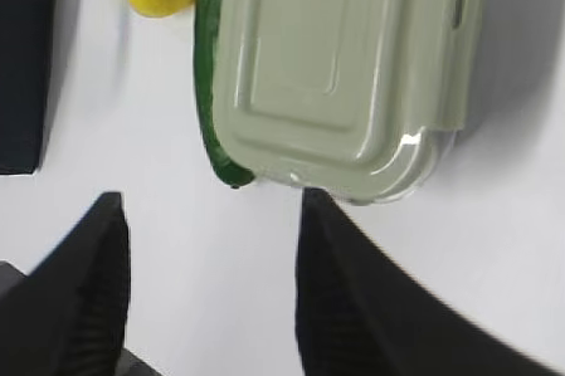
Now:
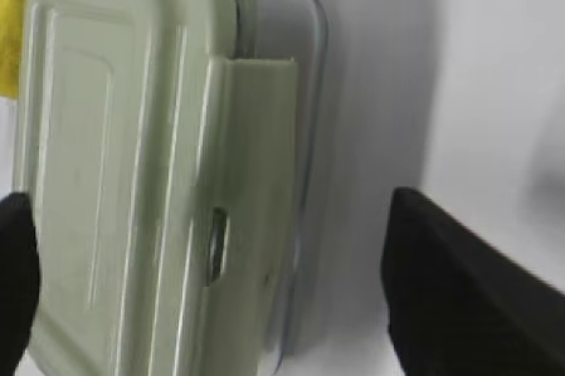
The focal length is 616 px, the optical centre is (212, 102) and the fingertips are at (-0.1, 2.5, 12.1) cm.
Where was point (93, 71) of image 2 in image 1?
out of view
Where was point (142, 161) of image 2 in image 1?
out of view
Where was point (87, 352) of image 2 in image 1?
[330, 122]
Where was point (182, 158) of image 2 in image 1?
out of view
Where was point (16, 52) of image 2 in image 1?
out of view
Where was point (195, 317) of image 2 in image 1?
[445, 53]
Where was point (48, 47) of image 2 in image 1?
out of view
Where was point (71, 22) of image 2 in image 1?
out of view
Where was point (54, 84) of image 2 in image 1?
out of view
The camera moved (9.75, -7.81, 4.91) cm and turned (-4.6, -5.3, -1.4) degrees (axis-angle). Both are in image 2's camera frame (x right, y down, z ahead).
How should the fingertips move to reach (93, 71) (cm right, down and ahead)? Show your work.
In image 1: out of view, so can't triangulate
Depth by eye: about 16.1 cm
Right of the camera = (x - centre x) * depth / focal length = (93 - 212) * 16.1 / 616 = -3.1 cm
Down from the camera = (y - centre y) * depth / focal length = (71 - 102) * 16.1 / 616 = -0.8 cm
Offset = (right, down, depth) - fingertips = (-3.1, -0.8, 16.1) - (-0.1, 2.5, 12.1) = (-3.0, -3.3, 4.0) cm
Between the fingers? no
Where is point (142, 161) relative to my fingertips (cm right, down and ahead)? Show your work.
In image 1: out of view, so can't triangulate
Depth by eye: about 14.2 cm
Right of the camera = (x - centre x) * depth / focal length = (142 - 212) * 14.2 / 616 = -1.6 cm
Down from the camera = (y - centre y) * depth / focal length = (161 - 102) * 14.2 / 616 = 1.4 cm
Offset = (right, down, depth) - fingertips = (-1.6, 1.4, 14.2) - (-0.1, 2.5, 12.1) = (-1.5, -1.1, 2.1) cm
Between the fingers? no
